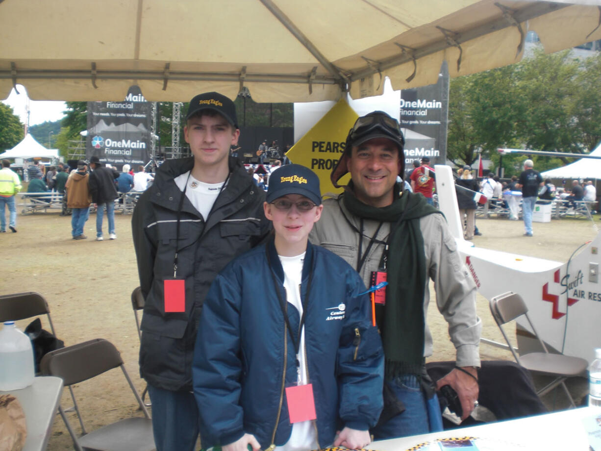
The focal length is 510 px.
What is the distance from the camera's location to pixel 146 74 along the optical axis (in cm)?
392

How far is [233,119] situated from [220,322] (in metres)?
0.94

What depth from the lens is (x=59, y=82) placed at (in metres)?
3.82

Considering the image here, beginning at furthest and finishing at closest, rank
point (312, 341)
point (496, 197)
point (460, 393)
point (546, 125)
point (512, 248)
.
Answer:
point (546, 125)
point (496, 197)
point (512, 248)
point (460, 393)
point (312, 341)

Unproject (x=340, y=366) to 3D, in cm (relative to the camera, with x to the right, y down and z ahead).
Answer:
(14, 49, 176)

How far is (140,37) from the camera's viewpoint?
11.2ft

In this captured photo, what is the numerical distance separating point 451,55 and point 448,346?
3441 millimetres

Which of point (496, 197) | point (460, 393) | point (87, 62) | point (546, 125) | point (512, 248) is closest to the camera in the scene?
point (460, 393)

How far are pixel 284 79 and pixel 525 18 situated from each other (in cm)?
209

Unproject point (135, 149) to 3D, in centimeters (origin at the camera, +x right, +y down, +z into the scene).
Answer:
(-554, -254, 1698)

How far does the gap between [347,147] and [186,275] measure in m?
0.90

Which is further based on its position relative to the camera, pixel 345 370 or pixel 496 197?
pixel 496 197

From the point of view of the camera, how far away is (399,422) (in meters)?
2.00

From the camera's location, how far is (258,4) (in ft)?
10.6

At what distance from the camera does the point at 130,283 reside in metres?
7.99

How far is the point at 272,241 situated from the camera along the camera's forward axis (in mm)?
1880

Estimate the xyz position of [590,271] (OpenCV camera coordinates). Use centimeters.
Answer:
(222, 35, 388)

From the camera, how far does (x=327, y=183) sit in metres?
4.26

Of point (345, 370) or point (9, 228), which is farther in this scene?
point (9, 228)

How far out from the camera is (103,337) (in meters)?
5.44

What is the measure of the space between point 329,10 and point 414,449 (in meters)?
2.41

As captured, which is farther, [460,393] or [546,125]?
[546,125]

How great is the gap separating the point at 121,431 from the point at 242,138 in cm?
3963
